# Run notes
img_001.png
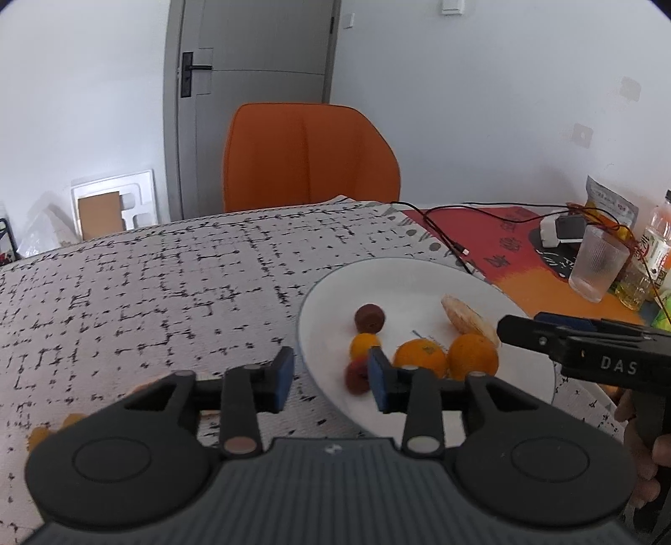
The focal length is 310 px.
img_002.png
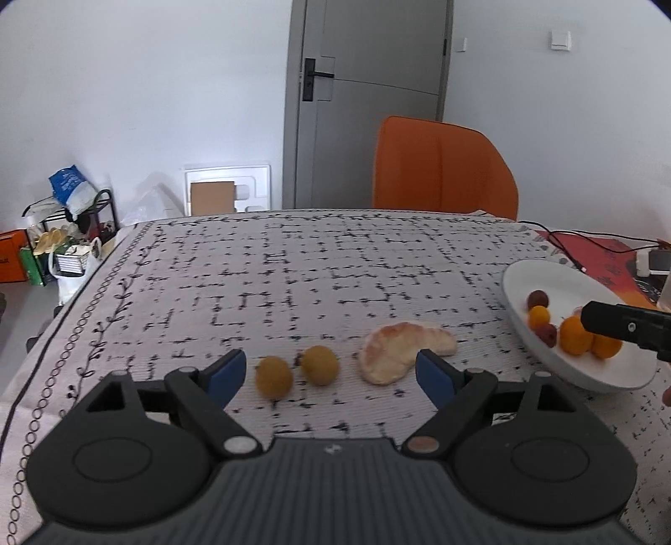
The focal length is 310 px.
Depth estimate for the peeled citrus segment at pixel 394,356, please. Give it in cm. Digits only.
21.5
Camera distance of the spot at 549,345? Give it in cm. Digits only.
22.3
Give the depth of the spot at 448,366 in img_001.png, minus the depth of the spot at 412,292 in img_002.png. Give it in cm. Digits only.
-9.3
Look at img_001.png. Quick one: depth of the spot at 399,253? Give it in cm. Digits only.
38.4
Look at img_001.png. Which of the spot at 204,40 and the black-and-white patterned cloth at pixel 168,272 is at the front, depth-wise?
black-and-white patterned cloth at pixel 168,272
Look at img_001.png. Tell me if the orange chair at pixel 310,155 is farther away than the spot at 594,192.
Yes
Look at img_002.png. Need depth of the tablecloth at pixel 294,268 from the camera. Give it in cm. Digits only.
32.4
